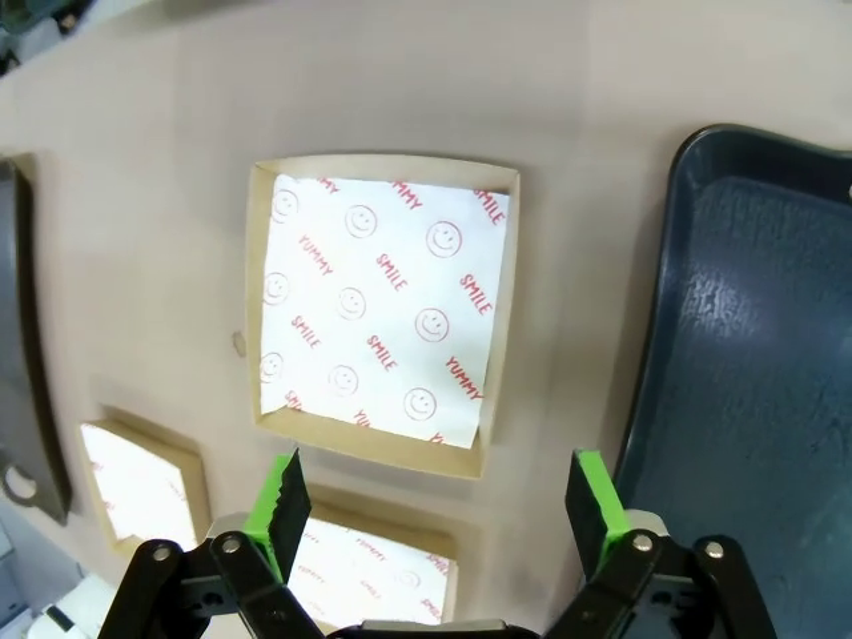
The physical width of the cardboard box located at (344,438) comes out to 13.6 cm.
The paper-lined box located at (486,183) has a depth from the camera of 22.2 cm.
From the image, the width of the paper-lined box located at (486,183) is estimated at 13.6 cm.
